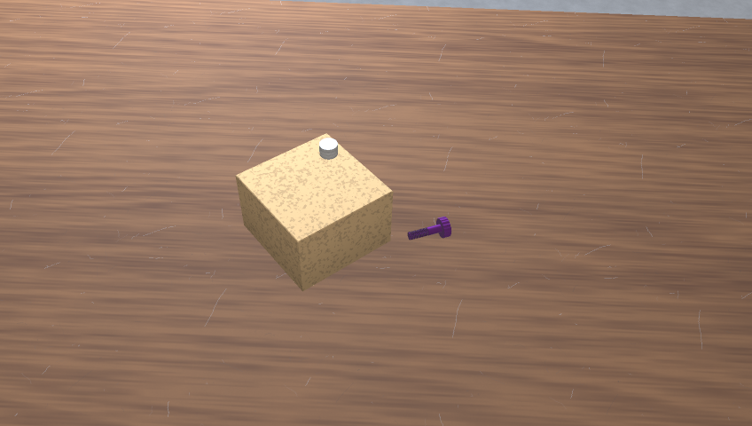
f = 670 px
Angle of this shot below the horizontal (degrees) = 46
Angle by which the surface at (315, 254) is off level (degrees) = 90
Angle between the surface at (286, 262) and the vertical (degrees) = 0
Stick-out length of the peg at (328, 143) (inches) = 0.3
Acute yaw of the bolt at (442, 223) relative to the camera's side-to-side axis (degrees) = 20
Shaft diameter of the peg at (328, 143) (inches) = 0.5
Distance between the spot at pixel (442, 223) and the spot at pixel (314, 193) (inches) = 3.6
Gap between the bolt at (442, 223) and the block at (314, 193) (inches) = 0.5
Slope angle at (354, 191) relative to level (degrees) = 0
